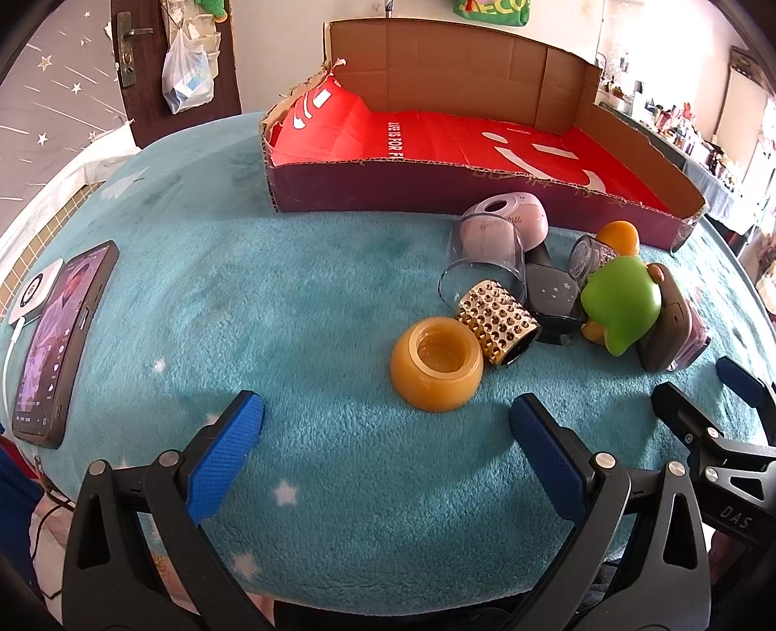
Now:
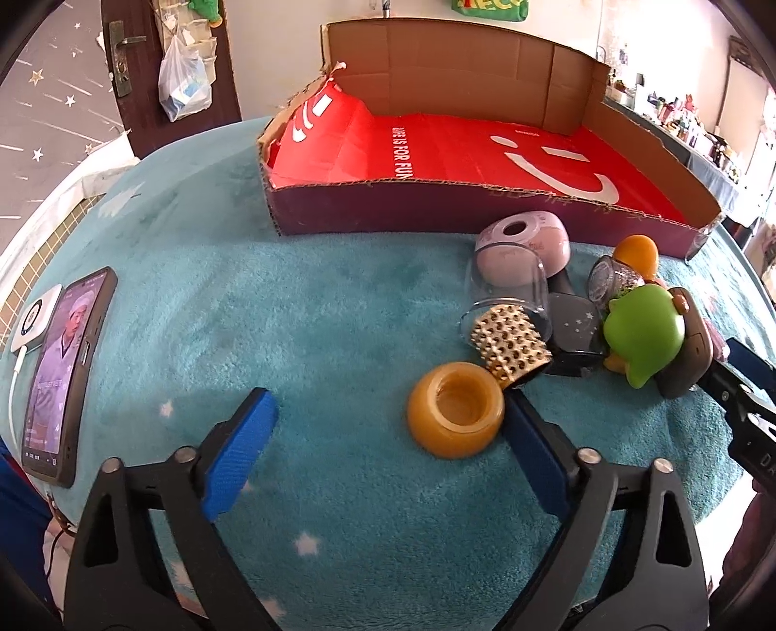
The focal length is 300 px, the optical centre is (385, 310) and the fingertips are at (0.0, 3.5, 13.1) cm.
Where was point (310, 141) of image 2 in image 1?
[309, 130]
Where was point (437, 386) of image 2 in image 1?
[417, 337]
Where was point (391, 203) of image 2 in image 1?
[382, 183]
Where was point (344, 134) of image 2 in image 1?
[342, 126]
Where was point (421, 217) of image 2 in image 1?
[409, 196]
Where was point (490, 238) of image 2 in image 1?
[472, 213]
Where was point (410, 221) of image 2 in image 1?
[398, 200]
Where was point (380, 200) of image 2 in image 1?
[372, 179]
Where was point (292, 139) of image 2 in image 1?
[292, 125]
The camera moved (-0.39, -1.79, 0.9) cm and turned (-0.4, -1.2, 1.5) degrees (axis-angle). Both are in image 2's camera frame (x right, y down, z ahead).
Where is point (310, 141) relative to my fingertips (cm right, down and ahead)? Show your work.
Same point in image 1: (309, 130)
Lens distortion: too large to triangulate
Depth by eye ≈ 20.4 cm
Right of the camera ≈ -5.9 cm
Down from the camera ≈ -13.2 cm
Offset = (right, down, depth) − fingertips = (-5.9, -13.2, 20.4) − (0.0, 3.5, 13.1) = (-5.9, -16.7, 7.3) cm
Is that point where the fingertips would close? no
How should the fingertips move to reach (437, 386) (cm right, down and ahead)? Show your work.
Same point in image 1: (417, 337)
Lens distortion: small
With the camera's turn undone = (417, 337) rotated by (0.4, 1.2, -1.5) degrees = (424, 334)
Shift in y = 334 − 386 = -52 px
Pixels from centre = 334 − 310 = 24 px
Depth = (focal length × move down − pixels from centre × move ahead) / shift = (300 × (-1.79) − 24 × 0.9) / (-52) = (-537 − 21.6) / (-52) = -558.6 / (-52) = 10.7 cm
Right of the camera = (x − centre x) × depth / focal length = (437 − 385) × 10.7 / 300 = 1.9 cm
Down from the camera = (y − centre y) × depth / focal length = (386 − 310) × 10.7 / 300 = 2.7 cm
Offset = (right, down, depth) − fingertips = (1.9, 2.7, 10.7) − (0.0, 3.5, 13.1) = (1.9, -0.8, -2.4) cm
Is that point where the fingertips would close? maybe
